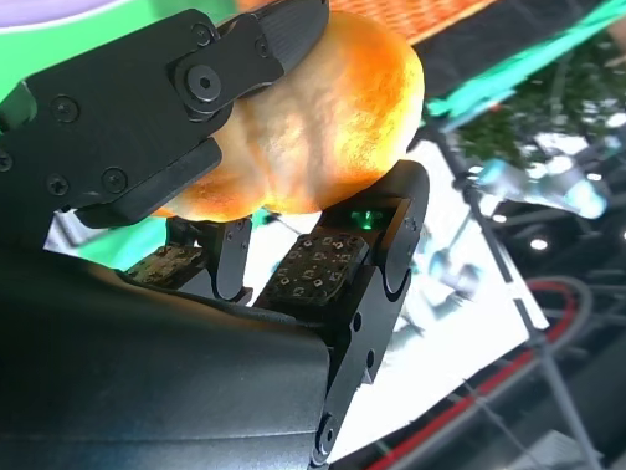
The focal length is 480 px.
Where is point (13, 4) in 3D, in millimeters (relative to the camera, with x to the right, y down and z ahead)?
(-148, -114, 238)

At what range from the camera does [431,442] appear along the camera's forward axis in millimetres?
2617

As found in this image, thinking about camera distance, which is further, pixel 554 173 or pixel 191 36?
pixel 554 173

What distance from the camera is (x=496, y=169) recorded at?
1744 millimetres

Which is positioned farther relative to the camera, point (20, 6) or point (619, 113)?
point (619, 113)

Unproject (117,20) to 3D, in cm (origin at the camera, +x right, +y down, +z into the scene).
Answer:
(-12.1, -13.2, 29.5)

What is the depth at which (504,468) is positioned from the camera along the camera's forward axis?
222.1cm

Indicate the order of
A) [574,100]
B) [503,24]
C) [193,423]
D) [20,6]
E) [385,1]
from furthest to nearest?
[574,100]
[503,24]
[385,1]
[20,6]
[193,423]

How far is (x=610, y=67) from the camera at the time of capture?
97.18 inches

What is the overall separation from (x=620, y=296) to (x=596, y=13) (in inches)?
93.80

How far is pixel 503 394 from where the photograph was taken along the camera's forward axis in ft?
8.502

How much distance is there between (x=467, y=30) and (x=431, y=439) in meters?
2.342

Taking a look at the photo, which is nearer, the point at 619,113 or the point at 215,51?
the point at 215,51

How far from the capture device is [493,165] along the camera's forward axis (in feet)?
5.767

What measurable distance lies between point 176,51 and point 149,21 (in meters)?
0.275

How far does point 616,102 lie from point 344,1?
286.6cm

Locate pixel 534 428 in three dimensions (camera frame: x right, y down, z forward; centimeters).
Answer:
(105.2, 91.7, 227.0)

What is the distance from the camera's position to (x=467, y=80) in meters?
0.851

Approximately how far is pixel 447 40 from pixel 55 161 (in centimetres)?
87.9

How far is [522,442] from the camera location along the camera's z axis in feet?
7.422

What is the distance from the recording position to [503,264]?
1.046m

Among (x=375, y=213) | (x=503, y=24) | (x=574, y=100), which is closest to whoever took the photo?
(x=375, y=213)
